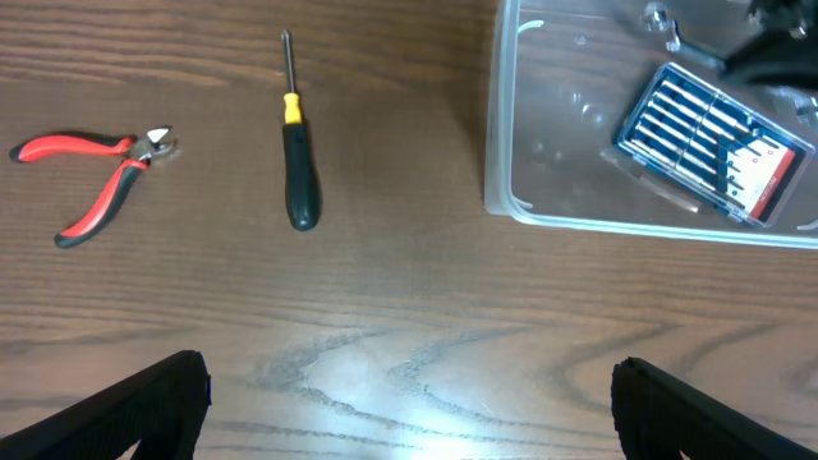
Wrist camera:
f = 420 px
sideways + vertical offset from gripper axis to the container at (x=580, y=59)
Tell me briefly.
Just 5.2 inches to the right and 2.0 inches up.
What advance is still needed to bring the fingertips level with the container at (x=580, y=59)? Tell me briefly.
The container at (x=580, y=59): 11.0 inches.
